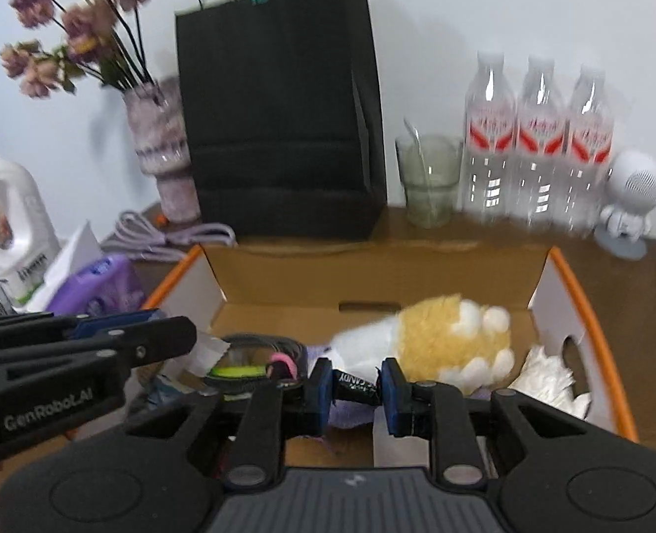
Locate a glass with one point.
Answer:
(427, 181)

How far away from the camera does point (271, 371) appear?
0.248 m

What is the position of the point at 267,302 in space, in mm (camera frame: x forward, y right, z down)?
(372, -62, 37)

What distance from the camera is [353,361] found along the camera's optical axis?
8.52 inches

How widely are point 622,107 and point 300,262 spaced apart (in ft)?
1.466

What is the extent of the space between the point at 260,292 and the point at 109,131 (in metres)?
0.644

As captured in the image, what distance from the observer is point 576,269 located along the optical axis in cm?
35.6

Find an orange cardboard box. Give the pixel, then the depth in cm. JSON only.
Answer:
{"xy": [585, 319], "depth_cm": 20.2}

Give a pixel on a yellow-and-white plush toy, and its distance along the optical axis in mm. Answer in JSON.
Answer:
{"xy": [444, 344], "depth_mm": 183}

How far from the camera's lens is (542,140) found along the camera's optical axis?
1.173 feet

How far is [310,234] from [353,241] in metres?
0.058

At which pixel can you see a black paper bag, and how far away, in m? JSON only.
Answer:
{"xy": [281, 121], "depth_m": 0.416}

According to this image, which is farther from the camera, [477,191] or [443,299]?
[477,191]

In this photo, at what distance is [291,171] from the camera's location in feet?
1.466

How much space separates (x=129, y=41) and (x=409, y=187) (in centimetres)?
49.8

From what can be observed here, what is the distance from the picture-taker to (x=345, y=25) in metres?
0.325

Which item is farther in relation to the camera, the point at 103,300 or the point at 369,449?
the point at 103,300

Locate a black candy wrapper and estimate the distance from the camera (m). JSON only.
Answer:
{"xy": [355, 386], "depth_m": 0.124}

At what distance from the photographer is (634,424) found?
0.188m

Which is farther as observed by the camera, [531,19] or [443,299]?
[531,19]

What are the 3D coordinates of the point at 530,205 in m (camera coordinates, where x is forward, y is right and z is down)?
(0.422, 0.262, -0.082)

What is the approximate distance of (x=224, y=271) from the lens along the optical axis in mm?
364
